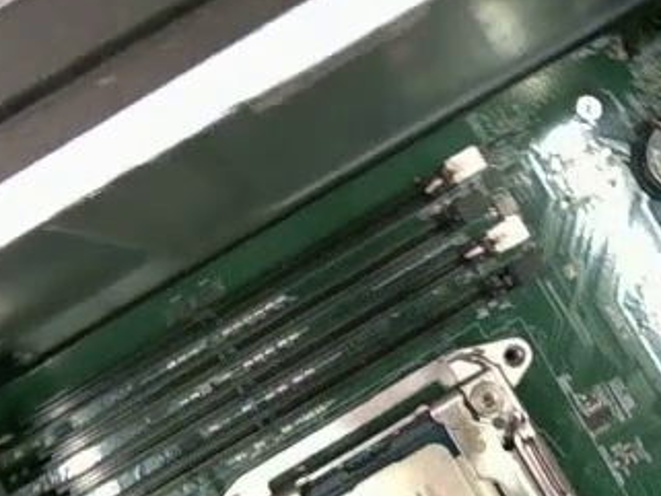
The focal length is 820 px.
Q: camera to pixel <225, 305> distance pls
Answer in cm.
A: ~21.7 cm
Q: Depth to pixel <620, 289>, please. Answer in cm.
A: ~21.7 cm
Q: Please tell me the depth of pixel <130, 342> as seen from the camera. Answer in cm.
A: ~21.9 cm
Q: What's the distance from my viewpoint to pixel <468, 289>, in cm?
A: ~21.5 cm
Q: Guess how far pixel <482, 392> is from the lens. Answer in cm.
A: ~21.0 cm
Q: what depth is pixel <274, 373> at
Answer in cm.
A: ~21.5 cm
